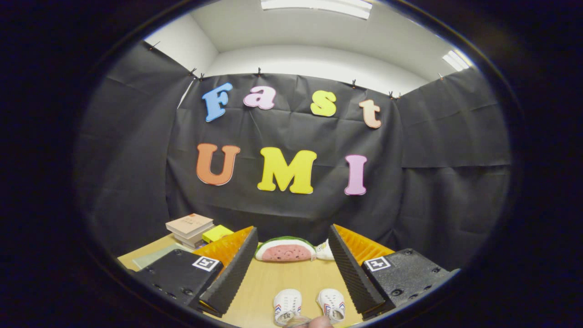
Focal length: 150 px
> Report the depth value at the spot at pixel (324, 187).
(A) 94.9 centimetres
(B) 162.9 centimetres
(A)
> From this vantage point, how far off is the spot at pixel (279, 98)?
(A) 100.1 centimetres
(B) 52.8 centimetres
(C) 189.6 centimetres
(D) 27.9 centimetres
(A)
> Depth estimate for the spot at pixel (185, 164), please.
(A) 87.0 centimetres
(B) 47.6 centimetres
(A)
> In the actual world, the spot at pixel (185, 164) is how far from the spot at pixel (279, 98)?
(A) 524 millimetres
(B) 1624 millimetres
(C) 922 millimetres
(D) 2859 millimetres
(C)
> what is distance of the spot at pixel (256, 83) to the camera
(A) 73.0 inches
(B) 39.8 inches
(B)
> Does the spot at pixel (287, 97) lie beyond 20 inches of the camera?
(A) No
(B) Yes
(B)
